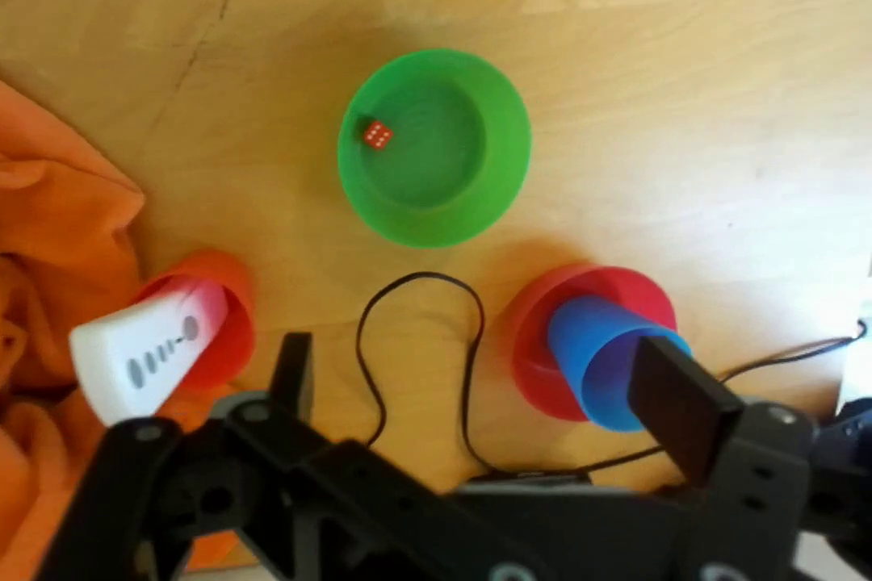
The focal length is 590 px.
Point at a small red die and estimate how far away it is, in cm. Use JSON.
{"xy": [378, 134], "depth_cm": 38.2}
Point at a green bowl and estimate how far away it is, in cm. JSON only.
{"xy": [432, 188], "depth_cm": 41.3}
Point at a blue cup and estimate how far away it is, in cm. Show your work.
Pixel: (597, 329)
Endpoints: (578, 401), (634, 314)
Size in pixels = √((634 - 578)² + (401 - 314)²) = 103 px
Actual size ≈ 6.8 cm
Depth = focal length · actual size / size in pixels = 590 · 6.8 / 103 = 39.0 cm
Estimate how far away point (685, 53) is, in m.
0.396
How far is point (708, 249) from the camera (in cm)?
44.7
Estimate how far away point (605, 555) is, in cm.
8.2
